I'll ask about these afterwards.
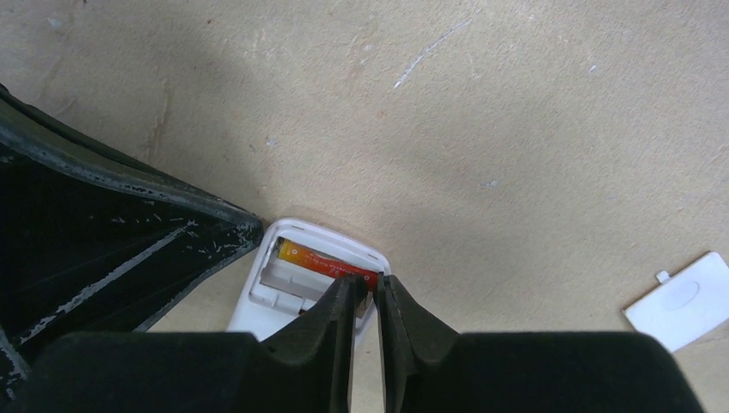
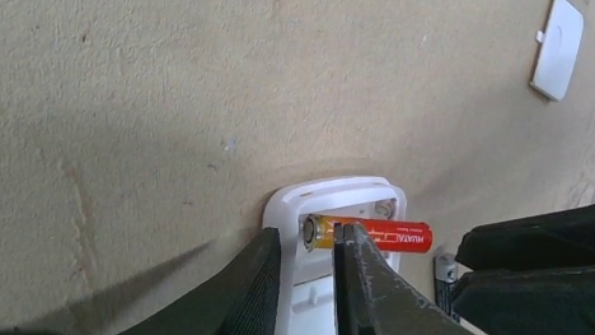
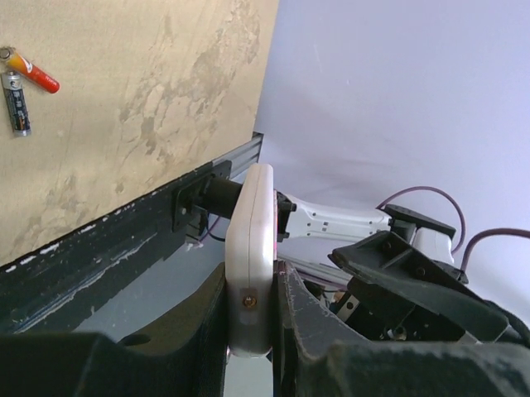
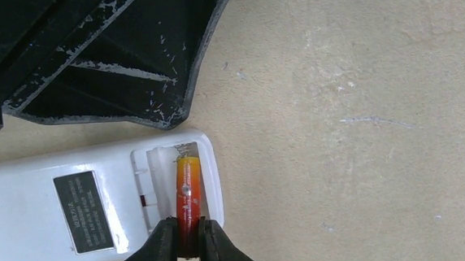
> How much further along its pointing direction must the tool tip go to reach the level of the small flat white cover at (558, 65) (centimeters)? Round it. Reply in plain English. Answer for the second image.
The small flat white cover at (558, 65) lies ahead of the gripper tips, along the gripper axis, by 14 centimetres.
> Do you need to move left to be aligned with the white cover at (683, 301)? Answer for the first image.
No
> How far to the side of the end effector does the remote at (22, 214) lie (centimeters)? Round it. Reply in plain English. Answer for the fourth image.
Measured left/right from the fingertips, the remote at (22, 214) sits 7 centimetres to the left.
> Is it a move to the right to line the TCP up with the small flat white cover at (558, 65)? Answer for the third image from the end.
Yes
